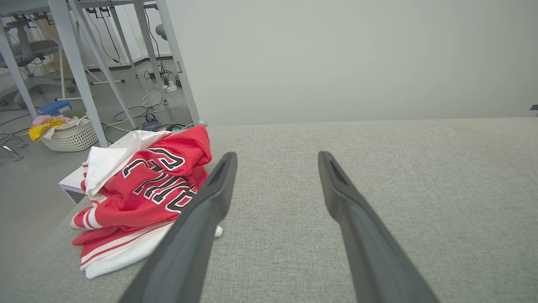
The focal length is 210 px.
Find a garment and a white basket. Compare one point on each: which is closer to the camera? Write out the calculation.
Garment: pixel (141, 188), depth ≈ 24.1 cm
White basket: pixel (73, 139), depth ≈ 103.1 cm
Compare the depths: 24.1 < 103.1
Closer: garment
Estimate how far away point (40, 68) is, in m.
2.022
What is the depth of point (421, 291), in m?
0.048
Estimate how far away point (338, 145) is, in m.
0.367
